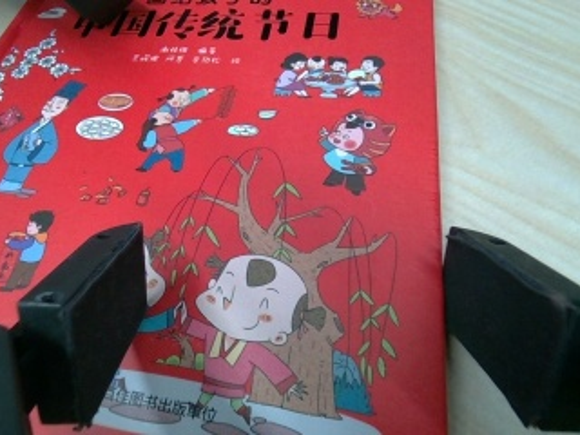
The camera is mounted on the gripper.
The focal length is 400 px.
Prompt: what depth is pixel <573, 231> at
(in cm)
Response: Approximately 11.8 cm.

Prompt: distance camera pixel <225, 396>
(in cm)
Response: Roughly 7.9 cm from the viewpoint.

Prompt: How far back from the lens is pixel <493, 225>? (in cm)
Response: About 11.9 cm.

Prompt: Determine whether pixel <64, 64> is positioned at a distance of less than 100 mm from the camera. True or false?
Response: false

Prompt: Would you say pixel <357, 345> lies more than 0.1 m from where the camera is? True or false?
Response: false

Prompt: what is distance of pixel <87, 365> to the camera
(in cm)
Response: I'd say 6.0 cm.

